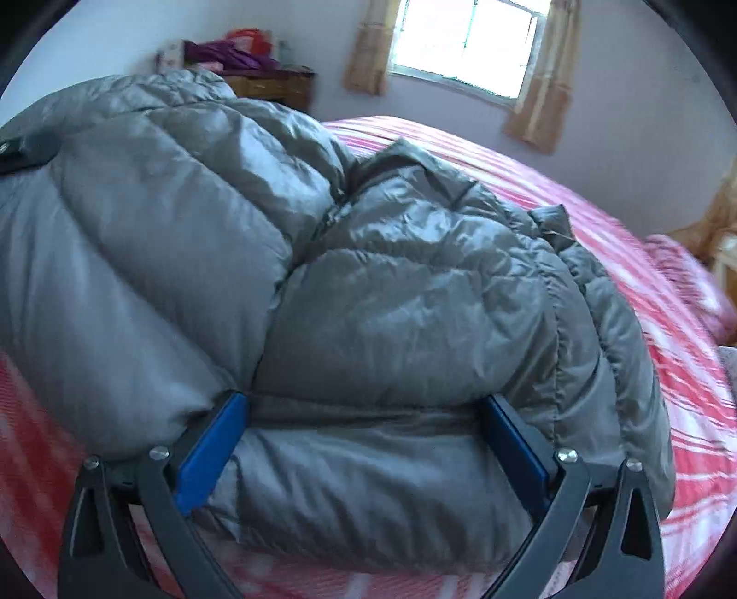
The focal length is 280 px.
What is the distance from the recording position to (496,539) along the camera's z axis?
0.077 m

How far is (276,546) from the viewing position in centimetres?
7.6

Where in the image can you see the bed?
(668, 332)

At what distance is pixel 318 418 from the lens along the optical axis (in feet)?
0.342

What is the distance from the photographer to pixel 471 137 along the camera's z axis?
1.639 meters

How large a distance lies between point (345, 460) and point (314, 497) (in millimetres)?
18

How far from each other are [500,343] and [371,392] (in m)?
0.058

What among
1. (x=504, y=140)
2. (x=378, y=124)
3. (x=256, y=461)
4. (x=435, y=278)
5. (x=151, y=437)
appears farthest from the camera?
(x=504, y=140)

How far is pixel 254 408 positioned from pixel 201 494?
45mm

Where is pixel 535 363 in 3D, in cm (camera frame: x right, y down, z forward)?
(8.1, 2.0, 11.2)

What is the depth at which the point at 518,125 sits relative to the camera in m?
1.416

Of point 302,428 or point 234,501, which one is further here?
point 302,428

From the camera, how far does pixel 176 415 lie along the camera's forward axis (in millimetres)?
78

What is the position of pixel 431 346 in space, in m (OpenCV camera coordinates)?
(0.028, 0.010, 0.107)

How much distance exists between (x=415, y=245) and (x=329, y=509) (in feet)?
0.377

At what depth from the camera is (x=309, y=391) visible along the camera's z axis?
0.344 feet

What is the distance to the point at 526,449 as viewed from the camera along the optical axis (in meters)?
0.072

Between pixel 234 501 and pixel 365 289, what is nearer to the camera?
pixel 234 501
